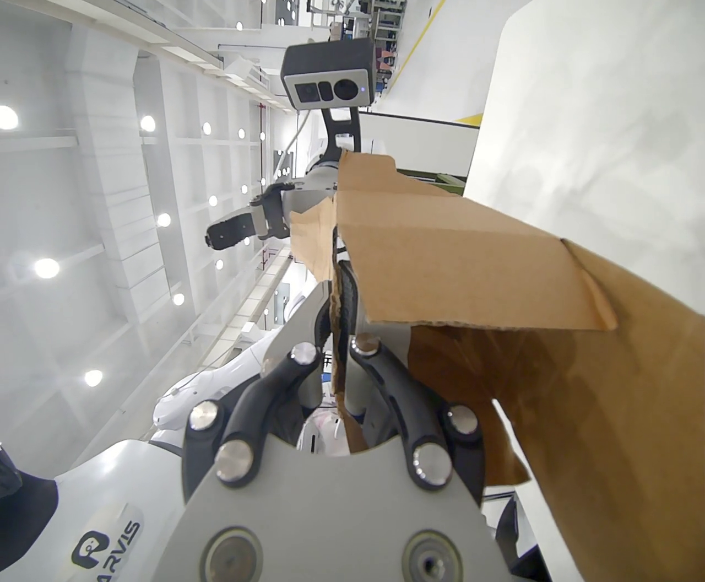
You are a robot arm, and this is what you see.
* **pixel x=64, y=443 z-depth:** 323.8 centimetres
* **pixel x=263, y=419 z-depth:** 6.5 centimetres
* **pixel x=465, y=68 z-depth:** 199.8 centimetres
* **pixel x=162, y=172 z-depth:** 455.5 centimetres
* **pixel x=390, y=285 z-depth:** 7.3 centimetres
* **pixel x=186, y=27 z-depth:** 411.3 centimetres
